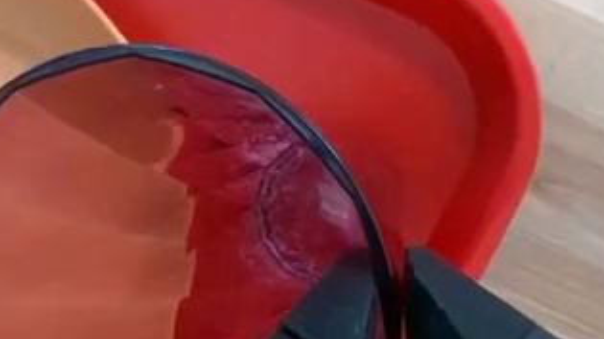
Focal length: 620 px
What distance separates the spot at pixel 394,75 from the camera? 10.1 inches.
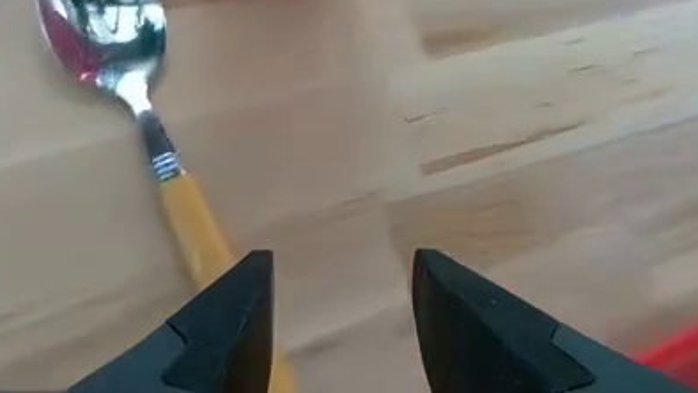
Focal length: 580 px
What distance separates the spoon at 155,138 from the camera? 7.9 inches.
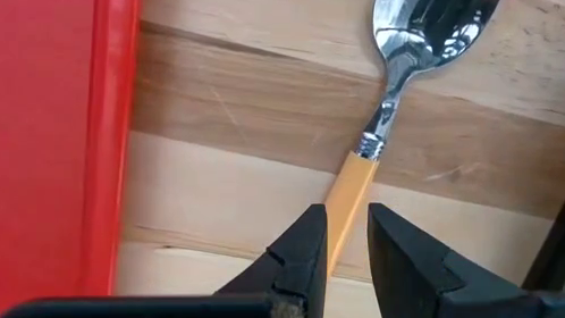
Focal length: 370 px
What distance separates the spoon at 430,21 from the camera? 5.3 inches.
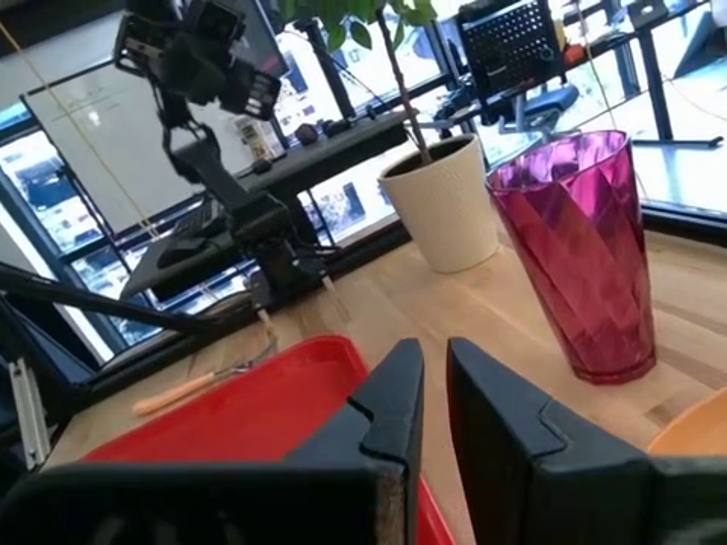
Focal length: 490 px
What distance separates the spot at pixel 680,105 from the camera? 137.0 inches.
